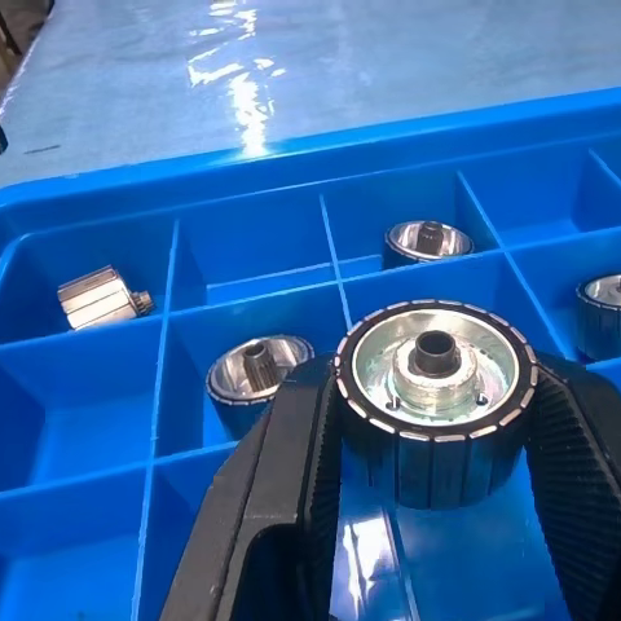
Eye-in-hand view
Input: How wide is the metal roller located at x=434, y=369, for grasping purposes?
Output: about 3.0 cm
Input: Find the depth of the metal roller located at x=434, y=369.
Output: about 8.3 cm
